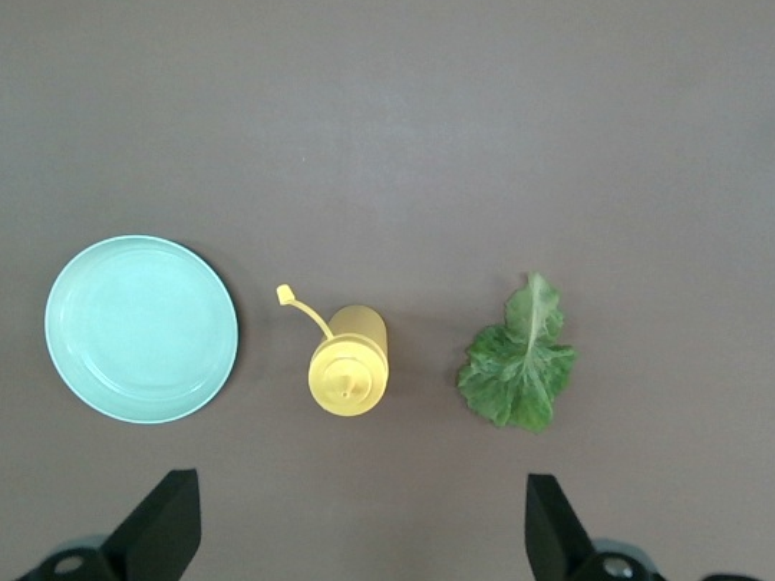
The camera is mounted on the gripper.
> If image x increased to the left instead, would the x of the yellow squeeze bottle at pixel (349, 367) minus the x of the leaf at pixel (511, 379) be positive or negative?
positive
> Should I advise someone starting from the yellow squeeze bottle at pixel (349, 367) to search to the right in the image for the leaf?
yes
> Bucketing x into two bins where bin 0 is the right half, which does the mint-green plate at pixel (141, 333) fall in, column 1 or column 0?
column 1
